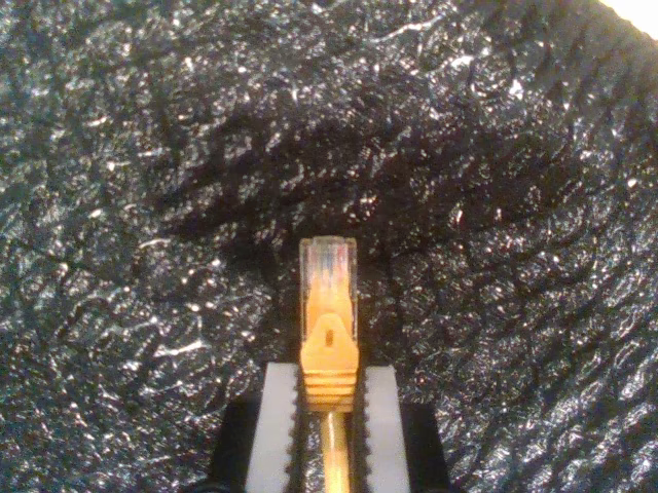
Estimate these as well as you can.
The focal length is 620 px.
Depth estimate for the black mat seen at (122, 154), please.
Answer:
about 13.5cm
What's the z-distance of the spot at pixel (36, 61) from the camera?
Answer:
about 12.9cm
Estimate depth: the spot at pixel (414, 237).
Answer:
about 14.2cm
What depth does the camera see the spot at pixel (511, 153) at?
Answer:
about 13.7cm
